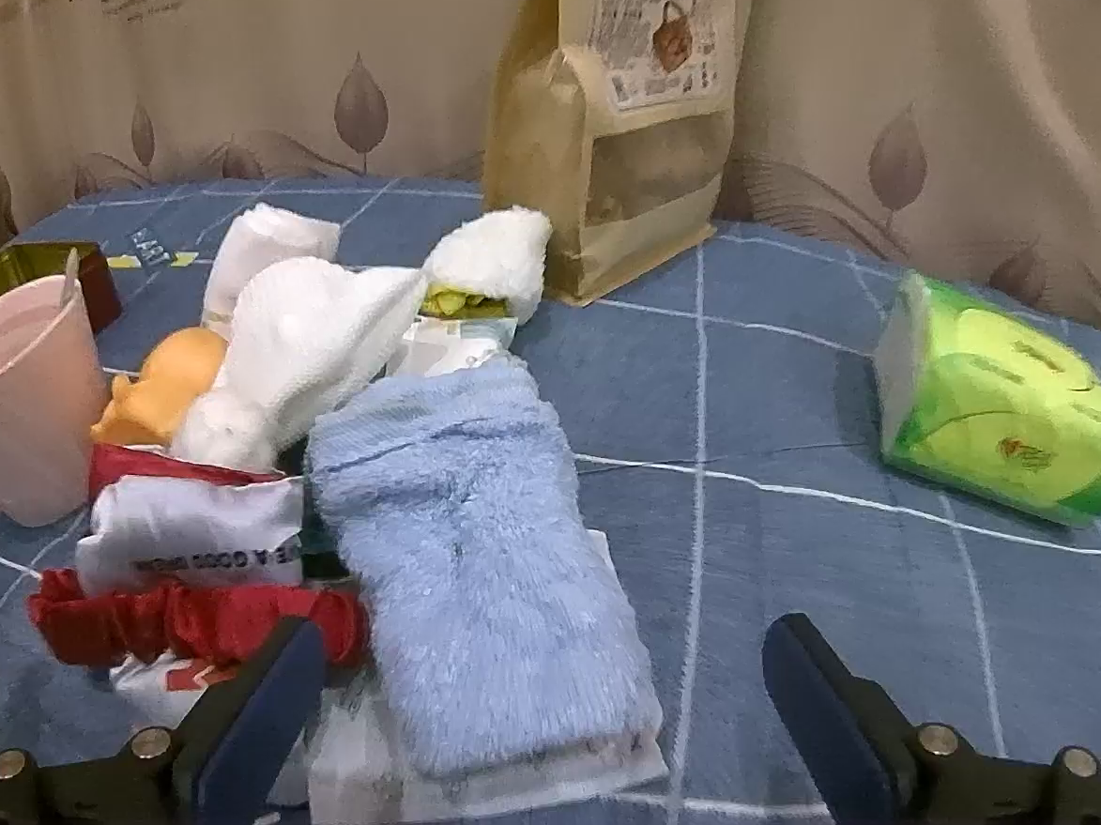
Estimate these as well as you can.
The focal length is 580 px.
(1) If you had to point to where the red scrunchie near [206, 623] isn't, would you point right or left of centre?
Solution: Right.
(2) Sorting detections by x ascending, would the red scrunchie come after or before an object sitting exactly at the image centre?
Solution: Before.
